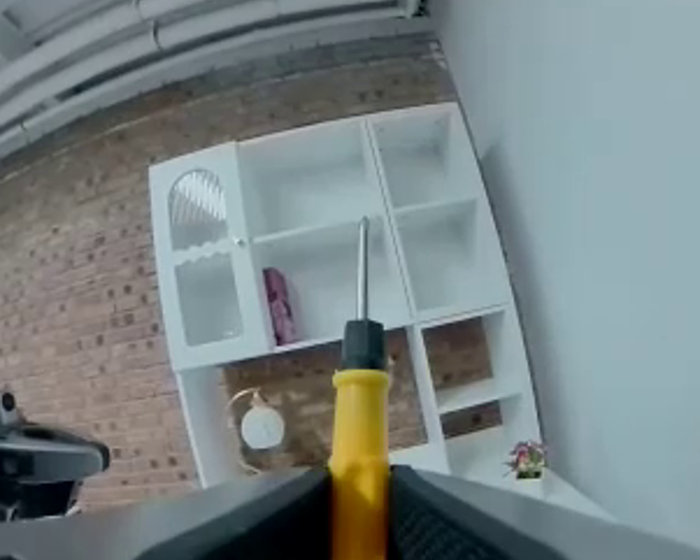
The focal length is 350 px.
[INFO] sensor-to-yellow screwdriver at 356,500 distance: 9.9cm.
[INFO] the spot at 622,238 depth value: 65.7cm.
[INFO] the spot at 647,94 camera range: 49.4cm.
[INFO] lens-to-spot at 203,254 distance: 100.9cm.
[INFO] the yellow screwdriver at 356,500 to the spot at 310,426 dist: 125.5cm.
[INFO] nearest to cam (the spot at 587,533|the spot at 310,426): The spot at 587,533.
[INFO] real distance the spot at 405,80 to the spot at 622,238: 119.4cm.
